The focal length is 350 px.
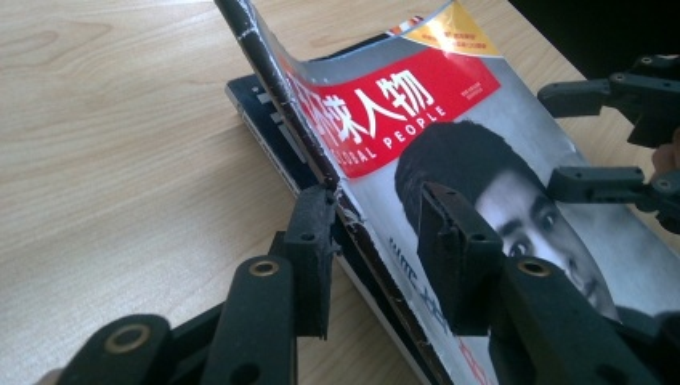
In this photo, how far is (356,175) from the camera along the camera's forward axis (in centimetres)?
15.1

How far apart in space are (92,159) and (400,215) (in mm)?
142

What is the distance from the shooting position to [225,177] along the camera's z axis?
0.577 ft

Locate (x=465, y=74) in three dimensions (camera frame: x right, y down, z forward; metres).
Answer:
(0.080, -0.075, 0.221)

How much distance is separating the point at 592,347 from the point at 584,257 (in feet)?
0.566

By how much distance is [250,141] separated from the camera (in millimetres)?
190

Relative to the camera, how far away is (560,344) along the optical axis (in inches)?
1.98

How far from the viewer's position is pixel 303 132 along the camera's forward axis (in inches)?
4.61

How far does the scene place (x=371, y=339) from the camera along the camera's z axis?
0.166 meters

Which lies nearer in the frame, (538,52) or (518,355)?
(518,355)

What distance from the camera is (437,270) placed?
0.295ft

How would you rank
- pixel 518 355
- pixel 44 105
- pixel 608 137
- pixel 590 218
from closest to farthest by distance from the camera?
1. pixel 518 355
2. pixel 44 105
3. pixel 590 218
4. pixel 608 137

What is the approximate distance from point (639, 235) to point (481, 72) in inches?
5.39

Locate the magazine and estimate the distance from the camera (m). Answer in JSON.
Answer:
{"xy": [417, 105], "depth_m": 0.195}

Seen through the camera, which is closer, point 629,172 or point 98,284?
point 98,284

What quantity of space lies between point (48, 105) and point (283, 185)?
0.374 feet

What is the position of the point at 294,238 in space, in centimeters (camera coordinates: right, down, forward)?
(-1.0, 1.0, 7.5)

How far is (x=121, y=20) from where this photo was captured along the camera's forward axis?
7.66 inches
